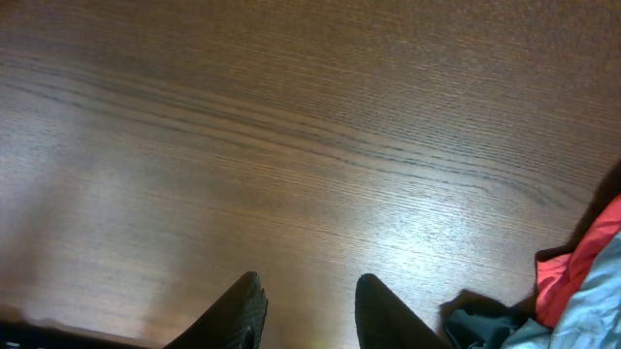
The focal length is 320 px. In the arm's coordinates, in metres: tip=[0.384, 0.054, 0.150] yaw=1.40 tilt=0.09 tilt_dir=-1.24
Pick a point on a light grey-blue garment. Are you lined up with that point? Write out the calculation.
Light grey-blue garment: at (587, 329)
Going straight down, the gripper lands at: (325, 125)
Offset right in the picture ≈ 0.228 m
Offset up in the picture ≈ -0.161 m
Picture right, in the arm's axes = (cos(yaw), sin(yaw)) = (cos(1.40), sin(1.40)) = (0.170, 0.985)
Picture up, in the arm's axes = (-sin(yaw), cos(yaw)) = (-0.985, 0.170)
Move = offset right × picture right + offset up × picture up = 0.228 × (0.170, 0.985) + (-0.161) × (-0.985, 0.170) = (0.197, 0.197) m
Target = tip + move = (0.384, 0.054) + (0.197, 0.197) = (0.581, 0.251) m
Length of the move = √(0.197² + 0.197²) = 0.279 m
Lined up (within 0.02 m)? 0.279 ≥ 0.02, so no
